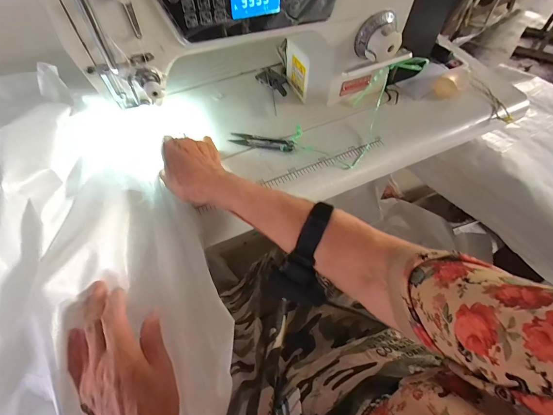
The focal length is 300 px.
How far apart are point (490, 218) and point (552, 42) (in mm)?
691

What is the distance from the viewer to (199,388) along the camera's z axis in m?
0.31

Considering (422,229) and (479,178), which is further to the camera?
(422,229)

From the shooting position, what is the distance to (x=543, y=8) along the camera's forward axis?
116.4 centimetres

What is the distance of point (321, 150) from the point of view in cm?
43.3

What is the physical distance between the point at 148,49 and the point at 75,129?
146mm

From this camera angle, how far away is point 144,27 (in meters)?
0.30

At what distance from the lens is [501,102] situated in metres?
0.46

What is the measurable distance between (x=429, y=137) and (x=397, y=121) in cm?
5.6

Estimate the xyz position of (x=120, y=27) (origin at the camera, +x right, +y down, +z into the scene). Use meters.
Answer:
(-0.154, -0.178, 0.294)

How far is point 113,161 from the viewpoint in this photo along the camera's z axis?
1.236 feet

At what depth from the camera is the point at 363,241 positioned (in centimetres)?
28.9

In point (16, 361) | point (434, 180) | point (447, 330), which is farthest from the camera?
point (434, 180)

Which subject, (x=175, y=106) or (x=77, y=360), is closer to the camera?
(x=77, y=360)

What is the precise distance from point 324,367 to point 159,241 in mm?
267

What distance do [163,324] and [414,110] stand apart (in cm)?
46.8

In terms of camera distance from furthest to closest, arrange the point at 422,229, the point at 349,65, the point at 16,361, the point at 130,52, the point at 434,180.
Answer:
the point at 422,229 → the point at 434,180 → the point at 349,65 → the point at 130,52 → the point at 16,361

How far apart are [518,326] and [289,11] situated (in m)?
0.36

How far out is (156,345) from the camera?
0.910 ft

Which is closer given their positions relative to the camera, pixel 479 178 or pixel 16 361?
pixel 16 361

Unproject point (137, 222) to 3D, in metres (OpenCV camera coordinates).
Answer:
(-0.162, 0.018, 0.345)

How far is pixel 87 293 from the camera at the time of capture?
0.973 ft

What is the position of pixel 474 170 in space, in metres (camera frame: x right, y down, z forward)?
(0.413, -0.078, 0.619)
